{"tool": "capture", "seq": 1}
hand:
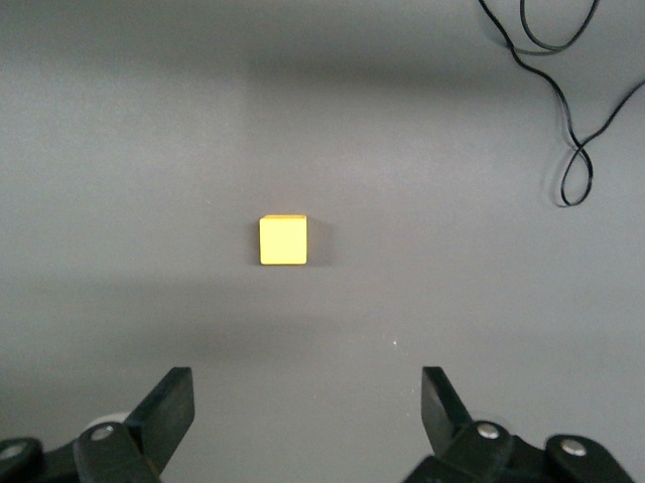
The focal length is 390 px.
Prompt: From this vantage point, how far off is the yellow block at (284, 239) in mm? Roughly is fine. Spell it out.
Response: four hundred twenty-two millimetres

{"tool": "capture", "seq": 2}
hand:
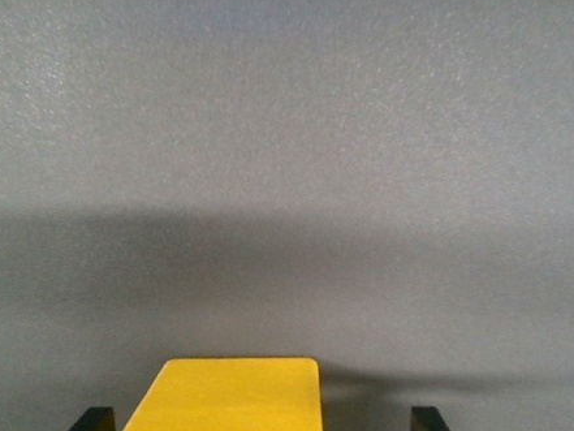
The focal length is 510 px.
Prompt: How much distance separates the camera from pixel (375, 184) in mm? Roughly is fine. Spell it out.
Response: one hundred fifty-three millimetres

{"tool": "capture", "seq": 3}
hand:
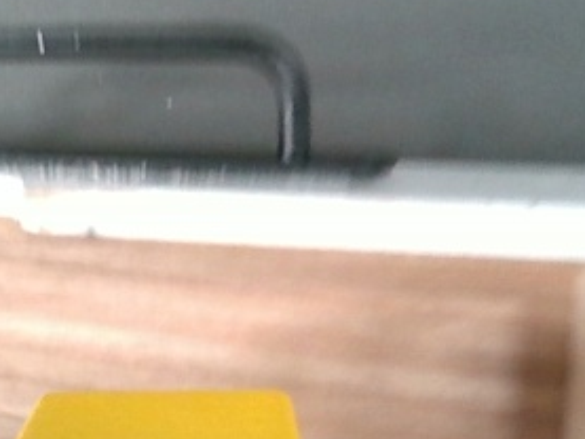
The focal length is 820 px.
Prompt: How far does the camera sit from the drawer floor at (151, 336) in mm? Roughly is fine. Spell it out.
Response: two hundred fifty-four millimetres

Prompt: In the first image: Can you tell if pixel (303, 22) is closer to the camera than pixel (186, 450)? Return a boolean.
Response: true

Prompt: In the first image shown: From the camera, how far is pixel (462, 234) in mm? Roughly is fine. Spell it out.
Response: four hundred eighty-two millimetres

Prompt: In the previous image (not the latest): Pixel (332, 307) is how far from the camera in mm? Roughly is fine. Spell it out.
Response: one hundred fifty-eight millimetres

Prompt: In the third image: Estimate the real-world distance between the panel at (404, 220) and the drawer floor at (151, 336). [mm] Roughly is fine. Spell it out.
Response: one hundred five millimetres

